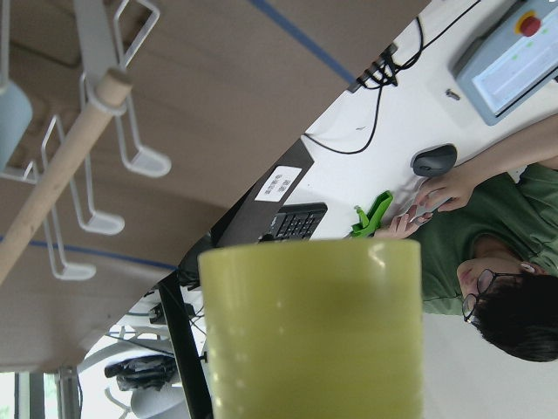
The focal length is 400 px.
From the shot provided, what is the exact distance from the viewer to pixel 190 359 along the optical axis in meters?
0.715

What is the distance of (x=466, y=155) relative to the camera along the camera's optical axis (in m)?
0.932

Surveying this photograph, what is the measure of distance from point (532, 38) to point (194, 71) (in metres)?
0.577

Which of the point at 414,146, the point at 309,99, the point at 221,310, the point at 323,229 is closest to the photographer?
the point at 221,310

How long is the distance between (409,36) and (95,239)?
52.4 centimetres

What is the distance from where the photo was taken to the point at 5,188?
0.426 metres

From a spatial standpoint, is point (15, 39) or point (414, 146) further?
point (414, 146)

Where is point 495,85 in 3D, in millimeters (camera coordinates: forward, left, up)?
(717, -384, 218)

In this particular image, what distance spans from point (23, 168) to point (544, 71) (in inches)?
33.23

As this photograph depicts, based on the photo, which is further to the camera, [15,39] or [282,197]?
[282,197]

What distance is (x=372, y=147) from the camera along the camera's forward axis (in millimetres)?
779

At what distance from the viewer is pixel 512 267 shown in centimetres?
87.7

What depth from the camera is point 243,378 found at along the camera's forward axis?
0.387ft

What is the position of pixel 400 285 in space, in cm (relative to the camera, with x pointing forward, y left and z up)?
(12.2, -3.6, -2.3)

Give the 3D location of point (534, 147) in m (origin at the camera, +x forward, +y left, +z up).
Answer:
(0.913, -0.578, 0.139)

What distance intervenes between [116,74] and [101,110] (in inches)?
0.74

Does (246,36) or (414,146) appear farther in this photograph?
(414,146)

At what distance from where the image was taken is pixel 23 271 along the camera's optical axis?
539 millimetres

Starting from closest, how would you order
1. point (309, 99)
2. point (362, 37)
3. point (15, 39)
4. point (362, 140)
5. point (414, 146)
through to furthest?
point (15, 39), point (362, 37), point (309, 99), point (362, 140), point (414, 146)

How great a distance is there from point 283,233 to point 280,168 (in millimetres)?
280

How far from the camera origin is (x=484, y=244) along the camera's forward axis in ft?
3.381

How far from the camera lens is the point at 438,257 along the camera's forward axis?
3.568 feet

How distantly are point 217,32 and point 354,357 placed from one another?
34.7 centimetres
